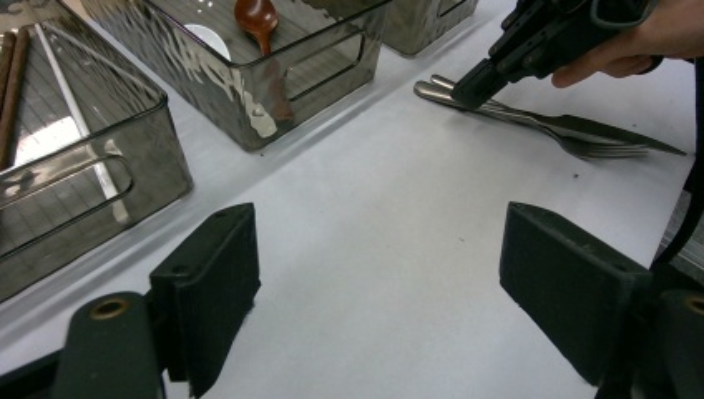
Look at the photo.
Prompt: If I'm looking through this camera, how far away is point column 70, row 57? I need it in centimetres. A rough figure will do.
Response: I'd estimate 30 centimetres.

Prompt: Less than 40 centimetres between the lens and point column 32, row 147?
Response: yes

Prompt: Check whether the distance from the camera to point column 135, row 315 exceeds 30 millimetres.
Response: yes

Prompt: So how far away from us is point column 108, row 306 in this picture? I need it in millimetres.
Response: Estimated at 64 millimetres.

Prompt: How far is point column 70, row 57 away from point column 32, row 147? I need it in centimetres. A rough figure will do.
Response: Somewhere around 10 centimetres.

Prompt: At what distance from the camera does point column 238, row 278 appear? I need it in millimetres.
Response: It's 85 millimetres away.

